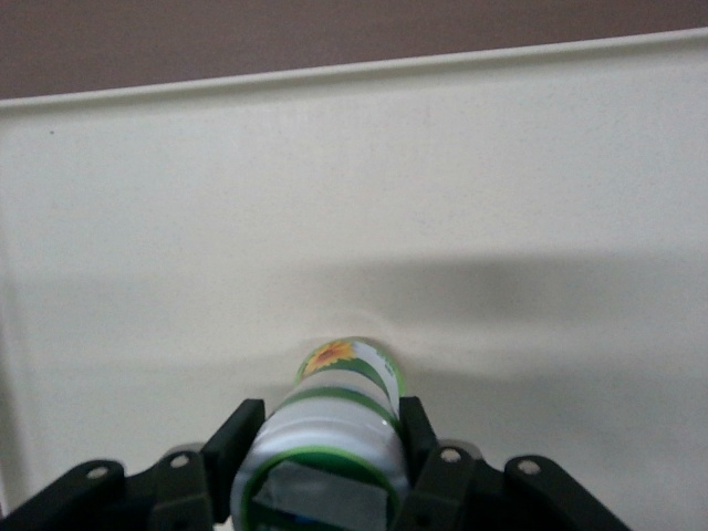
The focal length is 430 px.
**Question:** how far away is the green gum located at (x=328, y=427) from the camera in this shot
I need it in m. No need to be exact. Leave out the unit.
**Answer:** 0.12

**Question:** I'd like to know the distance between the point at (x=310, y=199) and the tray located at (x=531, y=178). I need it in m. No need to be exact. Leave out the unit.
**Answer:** 0.10

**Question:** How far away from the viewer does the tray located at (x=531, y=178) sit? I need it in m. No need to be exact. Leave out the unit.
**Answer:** 0.19

